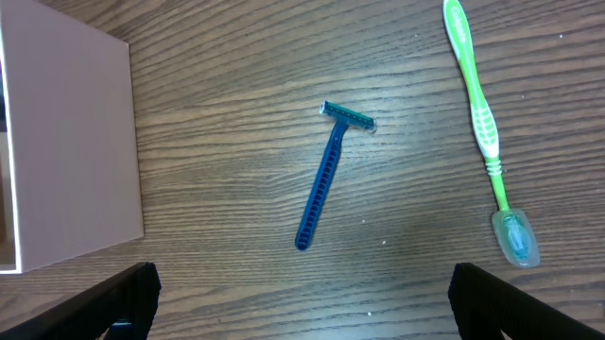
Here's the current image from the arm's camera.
Input: what sideways direction should the green toothbrush at 511,225 move in to be centred in the image horizontally?
Output: Left.
Input: which way does the blue razor at 347,117 need to move to get to the green toothbrush at 511,225? left or right?
Output: Right.
Input: Would the fingertips end up short of the green toothbrush at 511,225 if the gripper moved forward exactly 4.9 cm?
Output: Yes.
Input: Would the fingertips stop short of being level with the blue razor at 347,117 if the gripper moved 10 cm the way it points?
Output: Yes.
Input: which way vertically in the image should the gripper go to back away from the blue razor at 347,117, down or up?
Output: Down.
